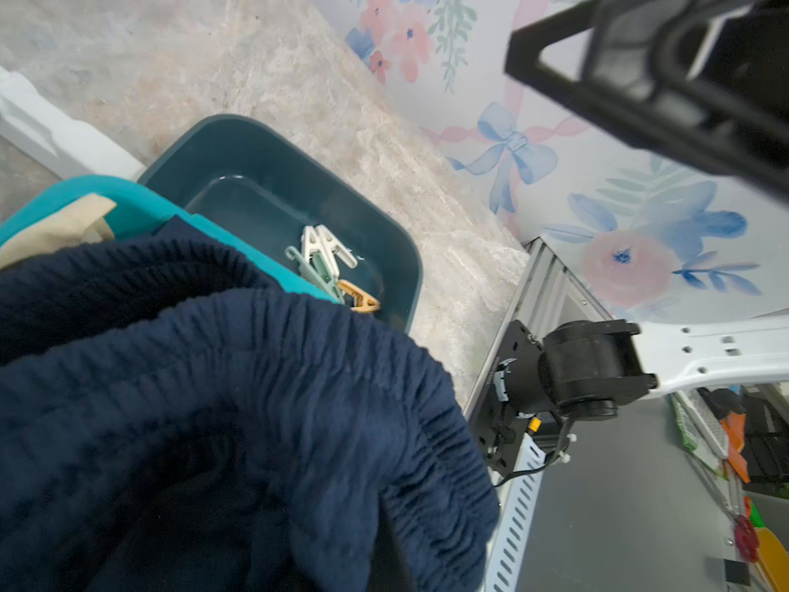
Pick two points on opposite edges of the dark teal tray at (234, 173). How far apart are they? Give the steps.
True size ≈ 24.7 cm
Edges: (178, 140), (420, 279)
Size in the image = √((420 − 178)² + (279 − 140)²) = 279 px
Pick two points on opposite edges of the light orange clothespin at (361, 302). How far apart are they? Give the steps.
True size ≈ 4.2 cm
Edges: (340, 289), (374, 311)
Size in the image = √((374 − 340)² + (311 − 289)²) = 40 px
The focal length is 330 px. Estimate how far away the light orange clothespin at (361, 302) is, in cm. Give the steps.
Depth = focal length × true size ÷ size in the image = 330 × 4.2 ÷ 40 = 34.6 cm
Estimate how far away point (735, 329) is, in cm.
28.3
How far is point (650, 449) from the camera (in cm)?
53.3
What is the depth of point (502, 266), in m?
0.529
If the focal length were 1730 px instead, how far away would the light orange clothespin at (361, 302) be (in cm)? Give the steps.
Depth = focal length × true size ÷ size in the image = 1730 × 4.2 ÷ 40 = 181.7 cm
